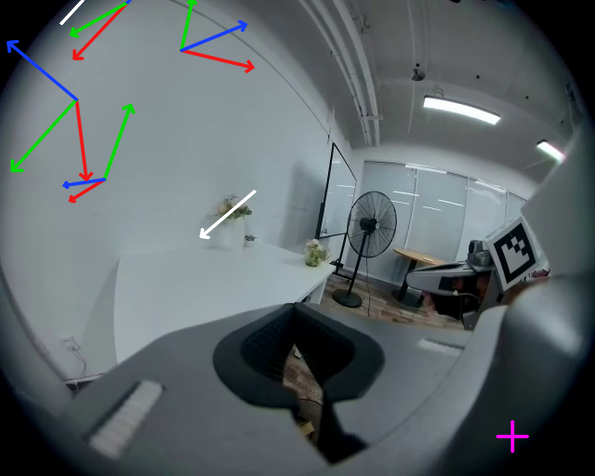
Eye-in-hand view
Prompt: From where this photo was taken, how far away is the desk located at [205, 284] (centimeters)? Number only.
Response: 40.7

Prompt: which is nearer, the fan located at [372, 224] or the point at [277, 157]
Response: point at [277, 157]

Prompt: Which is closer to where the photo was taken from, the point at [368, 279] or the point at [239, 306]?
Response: point at [239, 306]

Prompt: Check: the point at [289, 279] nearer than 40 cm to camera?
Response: Nope.

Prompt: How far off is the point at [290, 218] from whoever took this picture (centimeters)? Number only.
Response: 136.1

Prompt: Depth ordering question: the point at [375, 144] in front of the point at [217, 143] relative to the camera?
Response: Nope.

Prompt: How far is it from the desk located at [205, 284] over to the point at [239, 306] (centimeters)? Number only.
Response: 15.6

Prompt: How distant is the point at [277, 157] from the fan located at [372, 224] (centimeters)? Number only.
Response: 129.2

